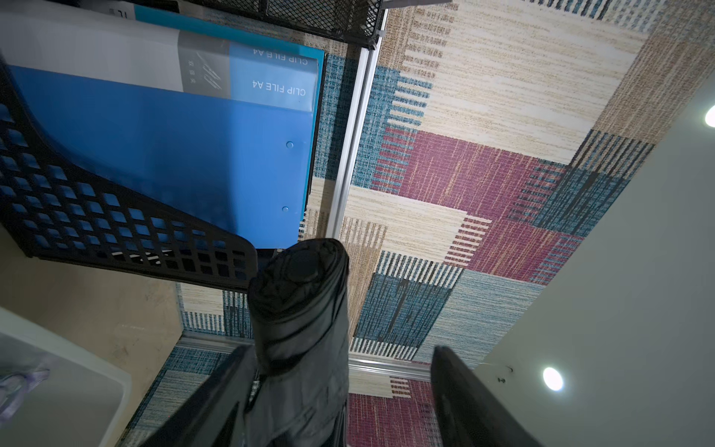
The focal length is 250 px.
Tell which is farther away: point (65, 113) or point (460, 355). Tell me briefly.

It's point (460, 355).

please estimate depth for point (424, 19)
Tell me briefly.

379mm or so.

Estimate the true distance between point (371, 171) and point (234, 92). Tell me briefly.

About 314mm.

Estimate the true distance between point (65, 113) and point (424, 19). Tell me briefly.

My estimate is 441mm.

